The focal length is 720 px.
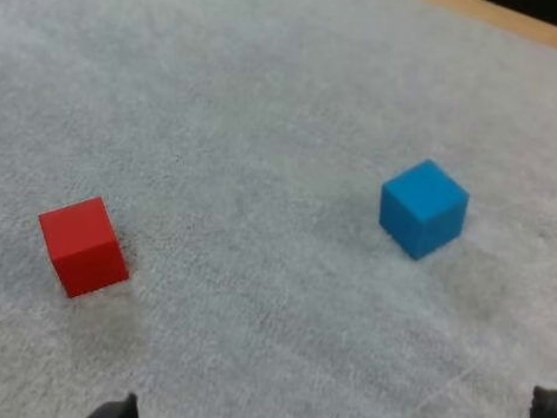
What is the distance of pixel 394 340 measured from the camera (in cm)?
42.9

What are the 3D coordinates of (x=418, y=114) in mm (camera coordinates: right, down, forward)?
(109, -74, 565)

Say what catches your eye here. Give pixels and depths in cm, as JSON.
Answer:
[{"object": "red cube", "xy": [85, 245], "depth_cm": 43.5}]

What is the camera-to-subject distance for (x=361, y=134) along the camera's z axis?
0.551 m

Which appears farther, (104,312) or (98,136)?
(98,136)

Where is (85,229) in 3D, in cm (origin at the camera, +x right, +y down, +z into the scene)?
(-11.7, 1.2, 44.4)

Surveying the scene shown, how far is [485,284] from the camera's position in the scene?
1.492 feet

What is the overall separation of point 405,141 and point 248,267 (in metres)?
0.164

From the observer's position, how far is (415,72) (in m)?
0.599

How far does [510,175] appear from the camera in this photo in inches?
20.40

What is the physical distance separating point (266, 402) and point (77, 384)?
0.110 meters

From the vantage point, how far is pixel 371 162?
530 millimetres

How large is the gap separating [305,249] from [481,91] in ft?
0.705

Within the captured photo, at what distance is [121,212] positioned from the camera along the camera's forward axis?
504mm

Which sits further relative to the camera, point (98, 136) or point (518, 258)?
point (98, 136)

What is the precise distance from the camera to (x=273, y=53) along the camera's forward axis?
0.621 meters

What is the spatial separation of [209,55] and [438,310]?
0.306 metres

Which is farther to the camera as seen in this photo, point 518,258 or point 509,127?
point 509,127
